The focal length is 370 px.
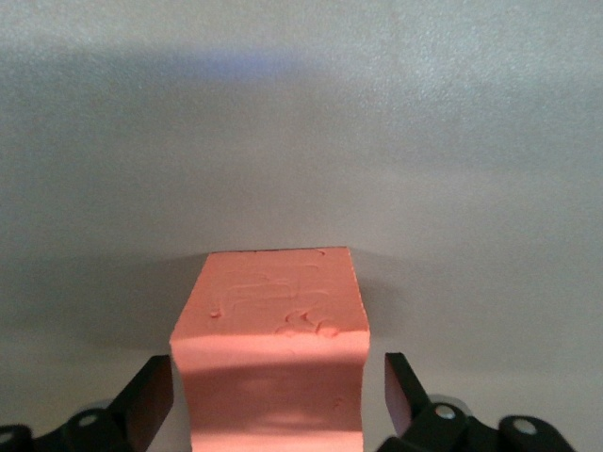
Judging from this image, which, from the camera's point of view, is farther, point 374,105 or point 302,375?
point 374,105

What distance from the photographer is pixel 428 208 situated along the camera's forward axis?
15.9 centimetres

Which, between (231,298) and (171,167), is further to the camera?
(171,167)

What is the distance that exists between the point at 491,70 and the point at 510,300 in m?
0.109

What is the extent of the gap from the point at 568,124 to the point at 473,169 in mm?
41

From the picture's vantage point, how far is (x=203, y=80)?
13.7 cm

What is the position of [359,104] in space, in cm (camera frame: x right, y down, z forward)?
(2.2, -4.8, 14.2)

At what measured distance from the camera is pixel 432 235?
164mm

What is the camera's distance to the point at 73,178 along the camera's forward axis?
14.9cm

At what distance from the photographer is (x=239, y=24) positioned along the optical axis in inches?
5.13

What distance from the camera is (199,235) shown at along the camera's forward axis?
0.160 m

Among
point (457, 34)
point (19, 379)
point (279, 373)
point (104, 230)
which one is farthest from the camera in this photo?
point (19, 379)

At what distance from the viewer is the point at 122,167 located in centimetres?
14.8

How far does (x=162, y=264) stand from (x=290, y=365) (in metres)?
0.084

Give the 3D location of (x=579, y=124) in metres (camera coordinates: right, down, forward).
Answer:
(0.113, -0.042, 0.148)

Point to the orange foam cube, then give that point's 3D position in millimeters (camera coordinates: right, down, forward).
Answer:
(268,321), at (-11, 29, 114)

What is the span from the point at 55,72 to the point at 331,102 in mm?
104

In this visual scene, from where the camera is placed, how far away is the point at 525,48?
136 millimetres
